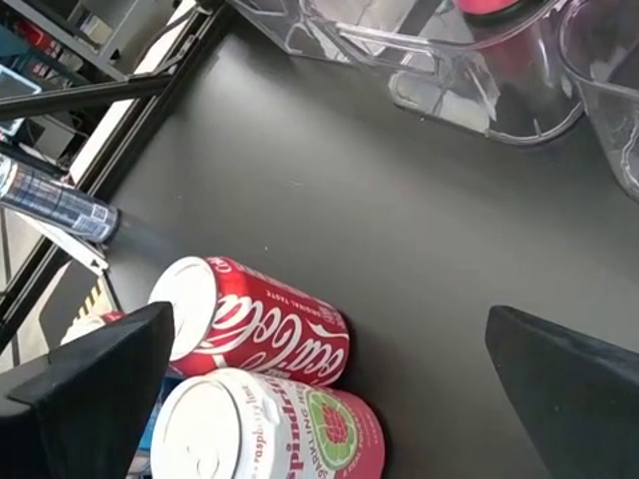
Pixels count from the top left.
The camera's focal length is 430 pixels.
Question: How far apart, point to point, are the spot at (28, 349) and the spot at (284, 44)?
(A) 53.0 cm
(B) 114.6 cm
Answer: A

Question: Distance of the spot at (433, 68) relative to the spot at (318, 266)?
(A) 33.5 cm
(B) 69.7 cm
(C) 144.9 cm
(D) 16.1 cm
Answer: D

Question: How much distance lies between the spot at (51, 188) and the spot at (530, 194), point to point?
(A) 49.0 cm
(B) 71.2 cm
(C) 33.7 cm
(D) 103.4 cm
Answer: A

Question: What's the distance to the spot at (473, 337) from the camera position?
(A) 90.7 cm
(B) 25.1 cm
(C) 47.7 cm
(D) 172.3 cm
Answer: B

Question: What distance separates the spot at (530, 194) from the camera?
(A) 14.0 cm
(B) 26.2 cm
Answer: B

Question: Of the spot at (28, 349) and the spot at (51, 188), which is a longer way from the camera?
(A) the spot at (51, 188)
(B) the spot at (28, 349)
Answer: B

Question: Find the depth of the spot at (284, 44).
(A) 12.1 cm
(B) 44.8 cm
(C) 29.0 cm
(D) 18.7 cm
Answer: B

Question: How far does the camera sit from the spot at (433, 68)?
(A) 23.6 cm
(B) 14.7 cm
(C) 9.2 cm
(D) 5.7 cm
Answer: A

